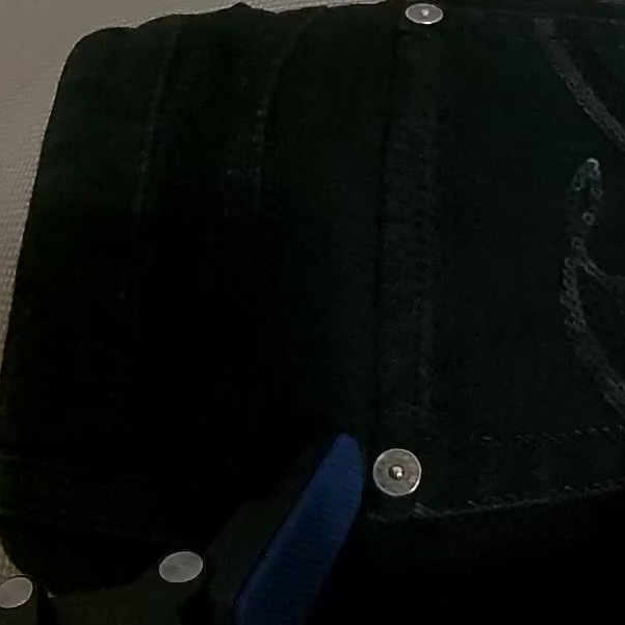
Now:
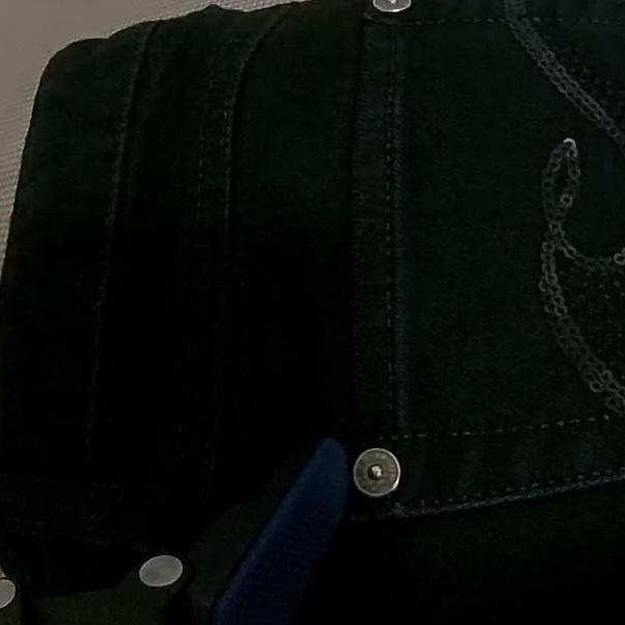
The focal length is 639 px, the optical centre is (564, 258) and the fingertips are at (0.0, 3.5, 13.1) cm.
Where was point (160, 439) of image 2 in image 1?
[183, 432]
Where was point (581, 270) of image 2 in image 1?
[600, 287]
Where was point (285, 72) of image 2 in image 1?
[318, 75]
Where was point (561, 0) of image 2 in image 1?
[589, 24]
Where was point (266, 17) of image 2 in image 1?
[298, 19]
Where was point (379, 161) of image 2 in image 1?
[410, 170]
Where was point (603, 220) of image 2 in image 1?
[622, 240]
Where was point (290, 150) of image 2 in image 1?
[323, 154]
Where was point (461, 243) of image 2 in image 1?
[487, 255]
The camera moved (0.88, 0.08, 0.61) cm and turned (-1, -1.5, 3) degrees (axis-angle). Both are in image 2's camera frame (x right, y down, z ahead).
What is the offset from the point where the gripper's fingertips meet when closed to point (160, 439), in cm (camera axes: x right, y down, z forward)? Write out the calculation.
Same point in image 1: (183, 432)
Lens distortion: too large to triangulate
Estimated depth ~ 11.0 cm
Right of the camera ~ -8.4 cm
Down from the camera ~ 3.8 cm
From the fingertips = (right, down, depth) - fingertips = (-8.4, 3.8, 11.0) - (0.0, 3.5, 13.1) = (-8.4, 0.3, -2.1) cm
Would the fingertips close on that exact spot? no
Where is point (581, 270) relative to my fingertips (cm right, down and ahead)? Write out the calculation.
Same point in image 1: (600, 287)
Lens distortion: small
Corrected for the turn = (600, 287) rotated by (1, 1.5, -3) degrees = (618, 274)
Parallax in x = 618 - 581 = 37 px
Pixels from centre = 618 - 564 = 54 px
Depth = (focal length * move right - pixels from centre * move ahead) / parallax = (639 * 0.88 - 54 * 0.61) / 37 = (562.32 - 32.94) / 37 = 529.38 / 37 = 14.3 cm
Right of the camera = (x - centre x) * depth / focal length = (581 - 564) * 14.3 / 639 = 0.4 cm
Down from the camera = (y - centre y) * depth / focal length = (270 - 258) * 14.3 / 639 = 0.3 cm
From the fingertips = (right, down, depth) - fingertips = (0.4, 0.3, 14.3) - (0.0, 3.5, 13.1) = (0.4, -3.2, 1.2) cm
Would the fingertips close on that exact spot? no
